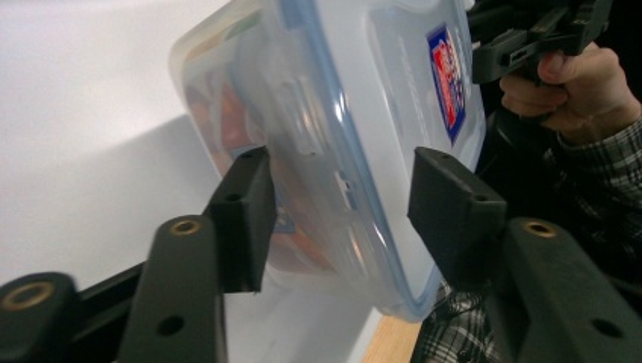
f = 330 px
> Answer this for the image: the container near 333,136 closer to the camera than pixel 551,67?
Yes.
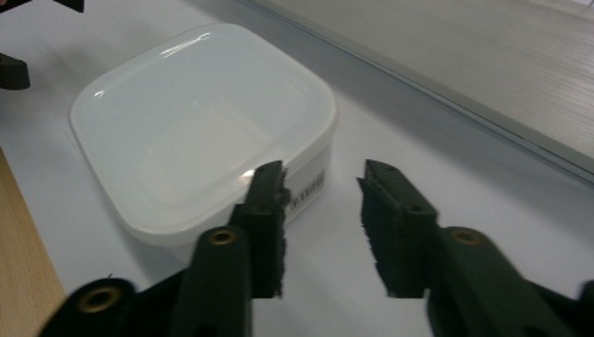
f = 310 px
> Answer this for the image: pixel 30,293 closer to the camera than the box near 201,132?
No.
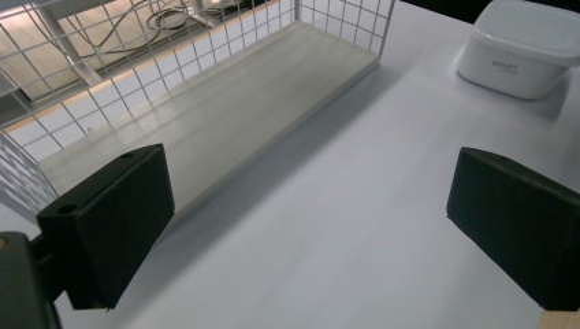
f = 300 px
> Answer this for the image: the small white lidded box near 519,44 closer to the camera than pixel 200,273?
No.
